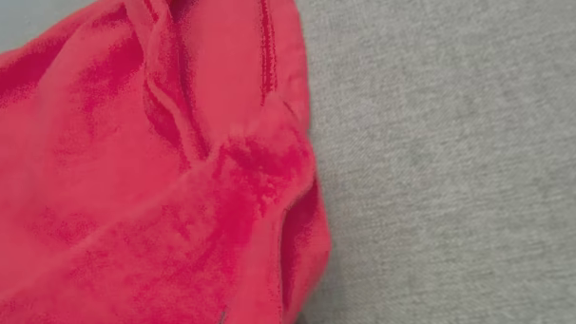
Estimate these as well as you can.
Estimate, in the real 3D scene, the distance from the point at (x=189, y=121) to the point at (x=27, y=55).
105 mm

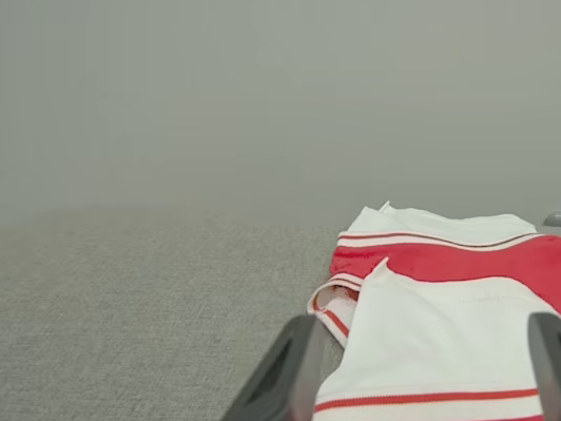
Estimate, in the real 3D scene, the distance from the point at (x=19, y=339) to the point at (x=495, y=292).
241 mm

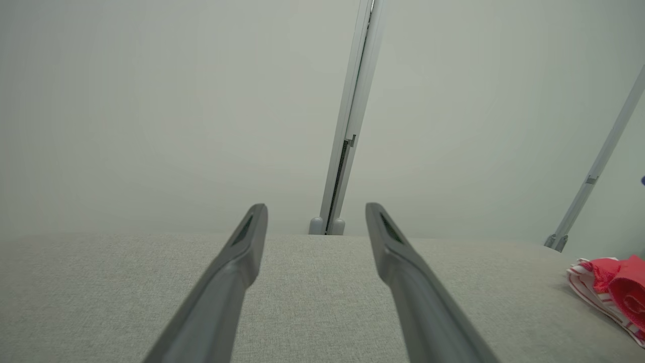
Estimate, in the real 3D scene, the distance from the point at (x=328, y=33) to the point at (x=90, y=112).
554 mm

